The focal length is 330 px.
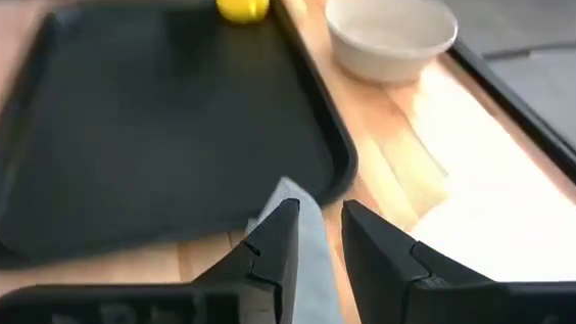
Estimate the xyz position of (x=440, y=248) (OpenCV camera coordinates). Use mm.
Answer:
(138, 78, 295)

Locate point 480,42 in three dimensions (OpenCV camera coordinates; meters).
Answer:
(1.314, -0.815, 2.220)

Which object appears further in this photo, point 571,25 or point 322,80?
point 571,25

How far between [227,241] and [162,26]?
379 mm

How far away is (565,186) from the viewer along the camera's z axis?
0.34 metres

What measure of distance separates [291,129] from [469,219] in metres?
0.20

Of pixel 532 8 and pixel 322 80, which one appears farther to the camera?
pixel 532 8

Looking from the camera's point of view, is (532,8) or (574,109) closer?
(574,109)

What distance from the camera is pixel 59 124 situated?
0.37 metres

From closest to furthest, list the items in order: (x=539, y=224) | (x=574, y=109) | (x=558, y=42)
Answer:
(x=539, y=224) → (x=574, y=109) → (x=558, y=42)

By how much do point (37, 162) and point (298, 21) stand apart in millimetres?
408

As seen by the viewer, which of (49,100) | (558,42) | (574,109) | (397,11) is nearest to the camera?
(49,100)

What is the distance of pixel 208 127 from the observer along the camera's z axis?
1.240ft

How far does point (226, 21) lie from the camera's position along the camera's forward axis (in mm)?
526

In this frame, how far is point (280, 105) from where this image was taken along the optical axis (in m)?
0.41

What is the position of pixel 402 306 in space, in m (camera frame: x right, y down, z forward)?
(0.023, 0.028, 0.064)

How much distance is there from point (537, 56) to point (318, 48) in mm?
2350

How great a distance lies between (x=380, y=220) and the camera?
0.09 m

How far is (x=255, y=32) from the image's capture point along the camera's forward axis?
1.674 feet

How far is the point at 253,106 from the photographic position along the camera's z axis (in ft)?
1.32

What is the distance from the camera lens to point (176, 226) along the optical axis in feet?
0.99

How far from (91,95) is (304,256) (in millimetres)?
332

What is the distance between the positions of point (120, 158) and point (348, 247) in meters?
0.32
